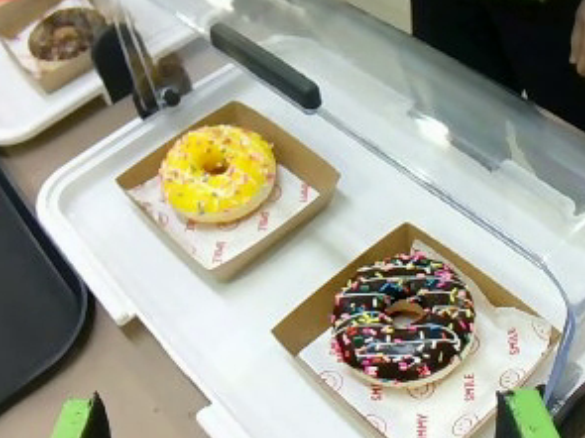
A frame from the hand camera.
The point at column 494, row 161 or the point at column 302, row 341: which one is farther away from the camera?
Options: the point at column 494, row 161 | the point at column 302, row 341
the point at column 302, row 341
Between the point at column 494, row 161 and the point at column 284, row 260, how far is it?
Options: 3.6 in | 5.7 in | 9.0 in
9.0 in
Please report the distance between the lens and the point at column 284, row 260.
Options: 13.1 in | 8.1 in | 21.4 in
21.4 in
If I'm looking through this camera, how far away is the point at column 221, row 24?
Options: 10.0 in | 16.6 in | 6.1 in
16.6 in
